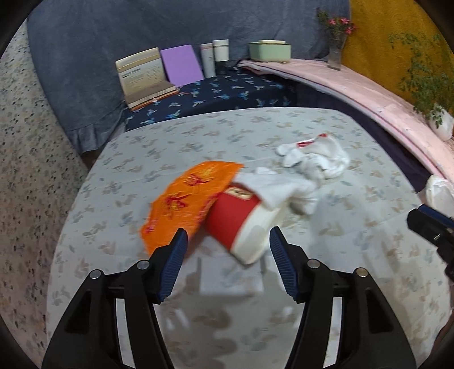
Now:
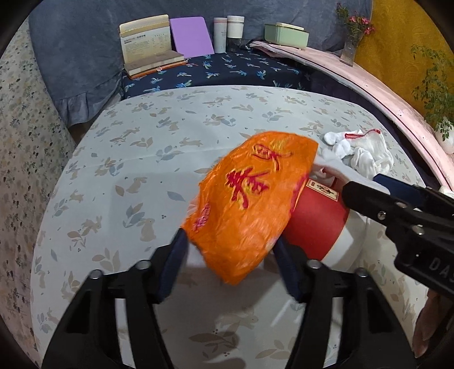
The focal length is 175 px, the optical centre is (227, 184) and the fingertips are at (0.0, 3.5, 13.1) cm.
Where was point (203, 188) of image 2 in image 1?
[154, 206]
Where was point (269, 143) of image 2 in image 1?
[199, 172]
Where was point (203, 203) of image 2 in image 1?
[154, 216]
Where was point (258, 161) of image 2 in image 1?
[186, 187]
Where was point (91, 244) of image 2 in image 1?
[98, 239]
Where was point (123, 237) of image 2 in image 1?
[118, 232]
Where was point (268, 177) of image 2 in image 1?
[189, 198]
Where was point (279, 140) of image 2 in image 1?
[207, 169]
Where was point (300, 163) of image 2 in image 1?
[215, 185]
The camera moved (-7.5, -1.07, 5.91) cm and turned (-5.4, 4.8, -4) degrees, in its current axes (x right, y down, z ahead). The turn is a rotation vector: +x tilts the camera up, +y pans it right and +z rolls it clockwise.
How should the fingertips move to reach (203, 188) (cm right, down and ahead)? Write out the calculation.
Match in image 1: (154, 206)
Lens distortion: too large to triangulate
Depth ≈ 13.0 cm
Right of the camera = (x - centre x) · depth / focal length = (203 - 227) · 13.0 / 175 = -1.8 cm
Down from the camera = (y - centre y) · depth / focal length = (188 - 184) · 13.0 / 175 = 0.3 cm
From the fingertips = (right, down, depth) - fingertips = (-1.8, 0.3, 13.0) - (0.0, 3.5, 13.1) = (-1.8, -3.2, -0.1) cm
If I closed now, would that point be between the fingertips? no
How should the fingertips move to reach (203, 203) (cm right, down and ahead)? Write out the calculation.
Match in image 1: (154, 216)
Lens distortion: small
With the camera's turn undone = (154, 216) rotated by (5.4, -4.8, 4) degrees = (136, 194)
Disparity in x = 136 - 203 = -67 px
Pixels from centre = 136 - 227 = -91 px
Depth = (focal length · move right - pixels from centre · move ahead) / disparity = (175 · (-7.5) - (-91) · 5.91) / (-67) = (-1312.5 - (-537.81)) / (-67) = -774.69 / (-67) = 11.6 cm
Right of the camera = (x - centre x) · depth / focal length = (203 - 227) · 11.6 / 175 = -1.6 cm
Down from the camera = (y - centre y) · depth / focal length = (203 - 184) · 11.6 / 175 = 1.3 cm
From the fingertips = (right, down, depth) - fingertips = (-1.6, 1.3, 11.6) - (0.0, 3.5, 13.1) = (-1.6, -2.2, -1.5) cm
If I closed now, would that point be between the fingertips? no
